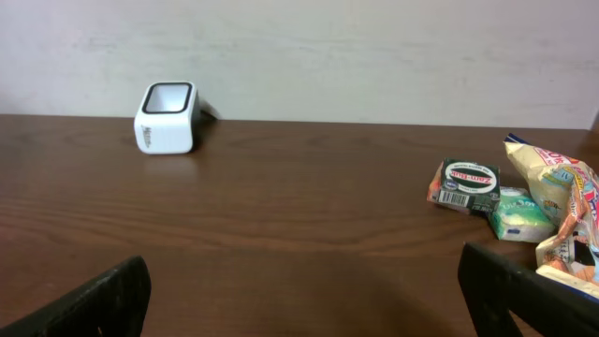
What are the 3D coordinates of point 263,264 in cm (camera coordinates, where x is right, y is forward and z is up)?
(-3.4, 30.6, -9.8)

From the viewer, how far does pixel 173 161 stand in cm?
47.7

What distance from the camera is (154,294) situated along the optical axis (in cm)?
27.5

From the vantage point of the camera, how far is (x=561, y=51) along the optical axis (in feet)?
1.75

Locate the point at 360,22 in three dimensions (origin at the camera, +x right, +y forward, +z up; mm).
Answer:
(108, 509, 243)

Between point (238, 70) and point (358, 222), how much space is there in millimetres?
365

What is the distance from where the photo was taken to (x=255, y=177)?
1.444 feet

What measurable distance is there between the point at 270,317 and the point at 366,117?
0.44 meters

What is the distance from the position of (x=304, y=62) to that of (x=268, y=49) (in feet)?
0.23

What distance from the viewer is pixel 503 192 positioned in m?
0.37

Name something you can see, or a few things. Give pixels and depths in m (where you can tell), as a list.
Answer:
- crinkled snack bag [560,211]
- green packet [519,217]: 0.335 m
- small orange-and-black packet [465,183]: 0.361 m

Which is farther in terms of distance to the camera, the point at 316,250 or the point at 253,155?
the point at 253,155

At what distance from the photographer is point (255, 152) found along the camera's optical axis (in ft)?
1.65

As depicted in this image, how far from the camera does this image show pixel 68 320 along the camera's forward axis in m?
0.06

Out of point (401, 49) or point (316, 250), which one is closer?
point (316, 250)

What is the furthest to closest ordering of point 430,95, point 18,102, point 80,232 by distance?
point 18,102
point 430,95
point 80,232

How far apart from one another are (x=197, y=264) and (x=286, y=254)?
9.0 cm

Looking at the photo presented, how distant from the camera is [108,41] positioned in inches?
21.52
